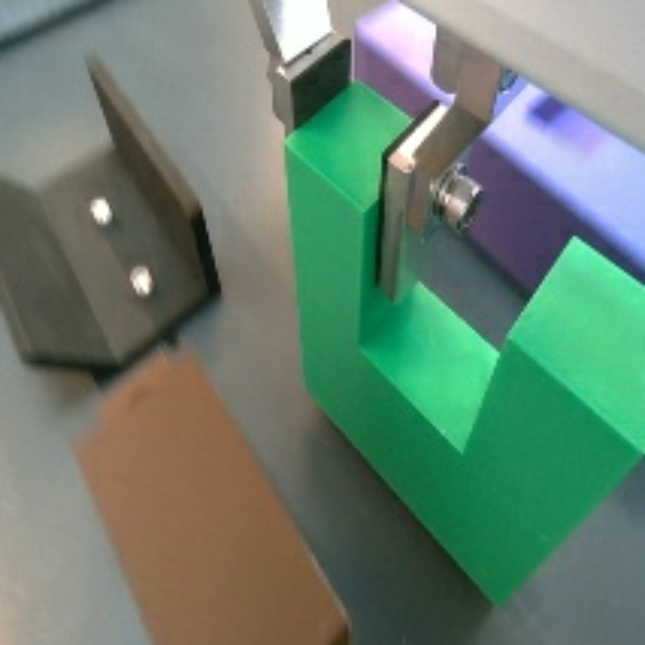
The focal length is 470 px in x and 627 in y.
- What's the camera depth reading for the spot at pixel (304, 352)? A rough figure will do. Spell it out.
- Nineteen centimetres.
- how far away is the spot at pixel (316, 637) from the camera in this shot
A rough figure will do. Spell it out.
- Eight centimetres.
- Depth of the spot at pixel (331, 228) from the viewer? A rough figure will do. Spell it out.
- Thirteen centimetres.
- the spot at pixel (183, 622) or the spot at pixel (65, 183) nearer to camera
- The spot at pixel (183, 622).
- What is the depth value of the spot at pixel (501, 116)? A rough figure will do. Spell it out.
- Twenty-two centimetres.
